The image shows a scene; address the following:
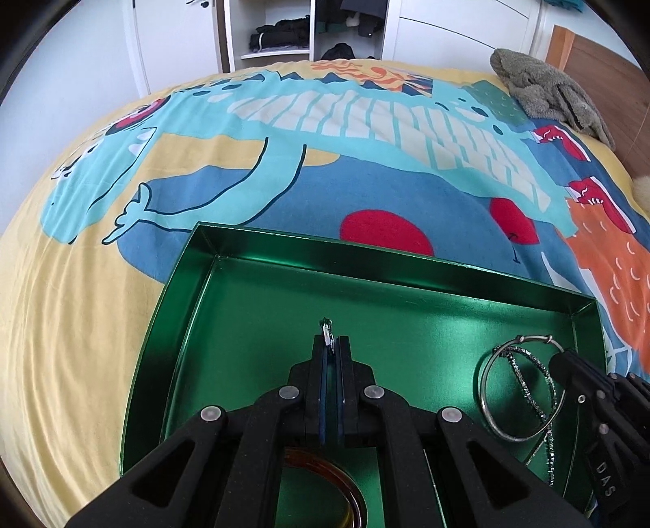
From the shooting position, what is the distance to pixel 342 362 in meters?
0.097

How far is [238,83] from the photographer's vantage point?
0.378 metres

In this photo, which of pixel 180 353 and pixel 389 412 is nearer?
pixel 389 412

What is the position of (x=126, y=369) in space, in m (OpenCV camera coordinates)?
(-0.129, 0.059, 0.111)

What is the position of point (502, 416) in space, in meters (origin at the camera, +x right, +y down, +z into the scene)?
(0.105, 0.085, 0.108)

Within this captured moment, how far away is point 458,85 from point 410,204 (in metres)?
0.635

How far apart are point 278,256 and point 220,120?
0.267 metres

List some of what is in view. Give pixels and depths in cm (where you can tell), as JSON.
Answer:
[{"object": "shiny green metal tray", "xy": [366, 260], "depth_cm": 13.5}, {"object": "small silver ring", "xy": [326, 328]}]

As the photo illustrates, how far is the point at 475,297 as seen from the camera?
145 millimetres

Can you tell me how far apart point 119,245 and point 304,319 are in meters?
0.176

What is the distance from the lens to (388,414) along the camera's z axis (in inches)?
2.64

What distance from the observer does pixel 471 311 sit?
14.2 centimetres

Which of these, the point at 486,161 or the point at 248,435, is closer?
the point at 248,435

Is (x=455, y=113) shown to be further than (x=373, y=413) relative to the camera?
Yes

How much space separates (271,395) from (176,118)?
1.450 feet

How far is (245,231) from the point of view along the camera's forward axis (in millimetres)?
131

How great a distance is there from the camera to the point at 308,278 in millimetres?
149

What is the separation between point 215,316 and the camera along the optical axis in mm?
135
